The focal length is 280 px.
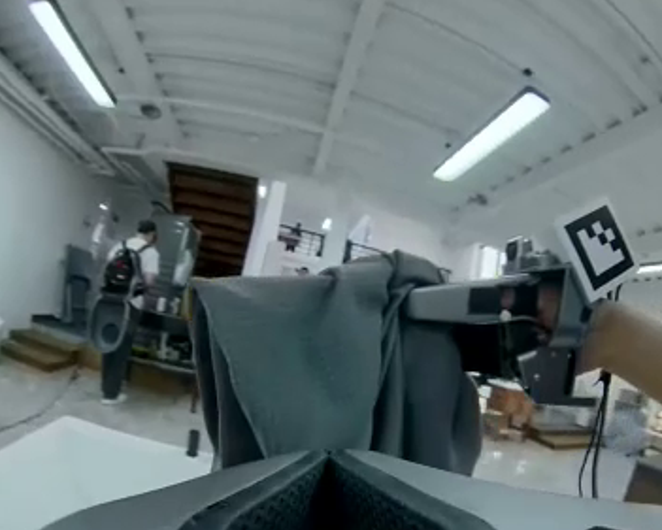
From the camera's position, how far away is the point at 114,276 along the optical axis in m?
2.086

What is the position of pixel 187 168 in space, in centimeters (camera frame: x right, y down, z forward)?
(-190.6, -134.2, 359.7)

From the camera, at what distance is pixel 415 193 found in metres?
3.538

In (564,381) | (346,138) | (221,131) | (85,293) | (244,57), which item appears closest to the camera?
(564,381)

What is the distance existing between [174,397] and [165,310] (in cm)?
91.9

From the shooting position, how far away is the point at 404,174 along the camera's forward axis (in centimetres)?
319.7

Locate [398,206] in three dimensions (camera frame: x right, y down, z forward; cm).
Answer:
(84.6, -74.3, 356.1)

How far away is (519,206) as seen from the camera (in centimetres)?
309.8

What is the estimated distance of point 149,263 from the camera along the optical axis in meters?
2.302

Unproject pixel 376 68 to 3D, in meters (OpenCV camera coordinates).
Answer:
(0.324, -1.431, 1.910)

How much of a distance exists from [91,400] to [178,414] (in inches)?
30.89

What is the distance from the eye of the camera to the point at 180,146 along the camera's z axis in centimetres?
315.4

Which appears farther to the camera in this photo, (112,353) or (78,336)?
(78,336)

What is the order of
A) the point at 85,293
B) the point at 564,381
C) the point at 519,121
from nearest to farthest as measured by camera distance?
the point at 564,381, the point at 519,121, the point at 85,293

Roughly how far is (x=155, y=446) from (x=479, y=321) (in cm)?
100.9

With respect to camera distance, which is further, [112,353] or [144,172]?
[144,172]

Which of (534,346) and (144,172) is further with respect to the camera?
(144,172)

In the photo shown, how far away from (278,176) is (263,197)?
406mm

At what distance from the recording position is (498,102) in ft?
6.107

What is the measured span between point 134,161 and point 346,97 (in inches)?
122.26

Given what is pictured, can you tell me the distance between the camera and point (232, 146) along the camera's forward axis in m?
3.206

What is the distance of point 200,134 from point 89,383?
2.937 m

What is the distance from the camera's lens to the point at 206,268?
4.489 metres
